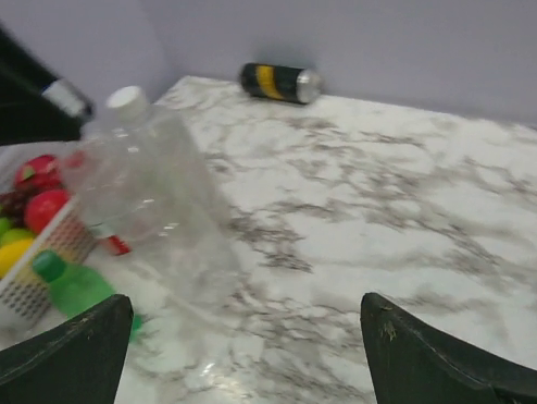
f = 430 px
To tow the cap located at (126, 101) further from the centre of the photo, which side of it should the rope be tied to, right or left? Left.
Which side of the frame, right or left, holds the cap located at (126, 101)? Left.
